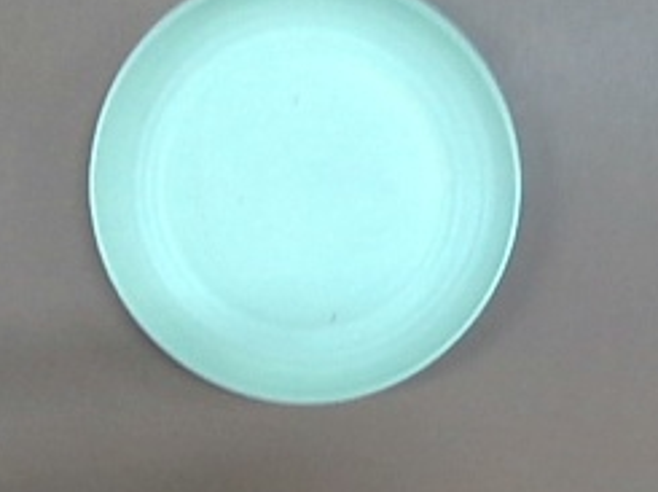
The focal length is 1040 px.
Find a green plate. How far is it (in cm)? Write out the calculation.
Position in the image: (302, 184)
Endpoints: (89, 185), (522, 185)
Apparent span = 522 - 89 = 433 px
Actual span ≈ 22.7 cm
Depth = focal length * actual span / apparent span = 1040 * 22.7 / 433 = 54.5 cm
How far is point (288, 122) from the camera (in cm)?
55.7
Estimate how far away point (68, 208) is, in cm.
56.4
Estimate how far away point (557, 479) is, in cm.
58.9
